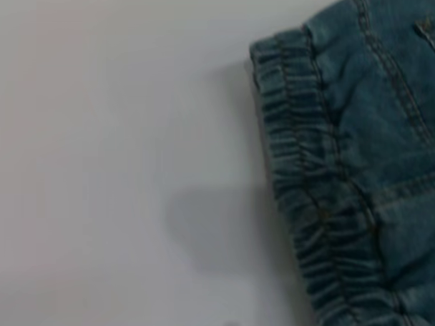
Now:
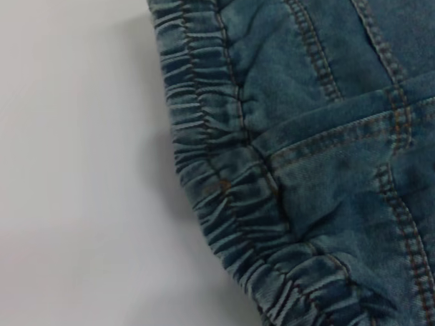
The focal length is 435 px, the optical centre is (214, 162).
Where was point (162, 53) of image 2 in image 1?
[262, 95]
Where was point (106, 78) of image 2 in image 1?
[209, 115]
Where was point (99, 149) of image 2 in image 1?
[204, 178]
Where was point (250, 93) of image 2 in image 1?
[345, 131]
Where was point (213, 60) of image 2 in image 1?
[309, 100]
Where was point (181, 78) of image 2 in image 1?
[279, 116]
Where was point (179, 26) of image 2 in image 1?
[278, 70]
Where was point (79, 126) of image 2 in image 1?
[185, 157]
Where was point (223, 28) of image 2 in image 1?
[318, 73]
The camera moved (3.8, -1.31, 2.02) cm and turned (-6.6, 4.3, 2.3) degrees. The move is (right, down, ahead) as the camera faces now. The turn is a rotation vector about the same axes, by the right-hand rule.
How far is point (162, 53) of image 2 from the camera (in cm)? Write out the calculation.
Match in image 1: (262, 95)
Lens distortion: small
Corrected for the turn = (262, 95) rotated by (6.6, -4.3, -2.3) degrees = (226, 42)
Shift in x = 226 - 162 = 64 px
Pixels from centre = 226 - 214 = 12 px
Depth = (focal length * move right - pixels from centre * move ahead) / shift = (435 * 3.8 - 12 * 2.02) / 64 = (1653 - 24.24) / 64 = 1628.76 / 64 = 25.4 cm
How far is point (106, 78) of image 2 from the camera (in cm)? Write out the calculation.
Match in image 1: (209, 115)
Lens distortion: small
Corrected for the turn = (209, 115) rotated by (6.6, -4.3, -2.3) degrees = (173, 64)
Shift in x = 173 - 106 = 67 px
Pixels from centre = 173 - 214 = -41 px
Depth = (focal length * move right - pixels from centre * move ahead) / shift = (435 * 3.8 - (-41) * 2.02) / 67 = (1653 - (-82.82)) / 67 = 1735.82 / 67 = 25.9 cm
